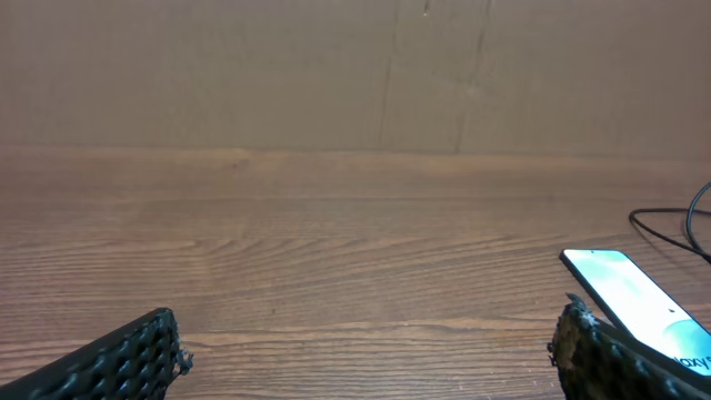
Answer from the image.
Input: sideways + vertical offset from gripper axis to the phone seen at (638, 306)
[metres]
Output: Move the gripper 0.269 m to the right and 0.167 m down.
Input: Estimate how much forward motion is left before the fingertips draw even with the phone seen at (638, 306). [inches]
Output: 7.5 in from the fingertips.
